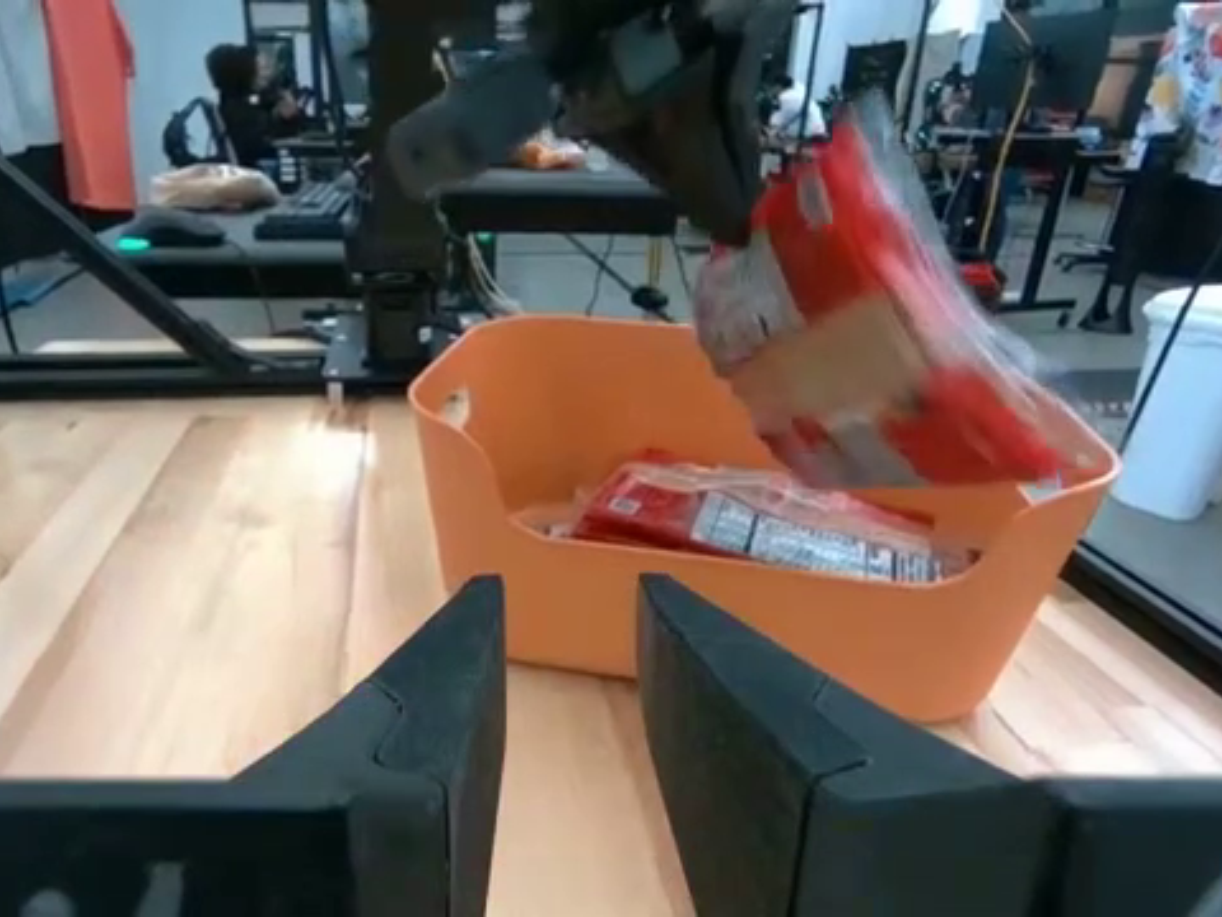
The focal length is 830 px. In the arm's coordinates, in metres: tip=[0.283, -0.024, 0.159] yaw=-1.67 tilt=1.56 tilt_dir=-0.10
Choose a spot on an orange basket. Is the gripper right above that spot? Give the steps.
Orange basket: pixel (484, 485)
Where the gripper would land: below the picture
Gap right in the picture ≈ -0.014 m
Gap up in the picture ≈ 0.210 m
Picture right, in the arm's axes = (cos(yaw), sin(yaw)) = (cos(-1.67), sin(-1.67)) = (-0.099, -0.995)
Picture up, in the arm's axes = (-sin(yaw), cos(yaw)) = (0.995, -0.099)
Move = gap right × picture right + gap up × picture up = -0.014 × (-0.099, -0.995) + 0.210 × (0.995, -0.099) = (0.210, -0.007) m
Target = tip + move = (0.283, -0.024) + (0.210, -0.007) = (0.493, -0.031) m
Length of the move = √(0.210² + (-0.007)²) = 0.210 m
Lined up (within 0.02 m)? 0.210 ≥ 0.02, so no
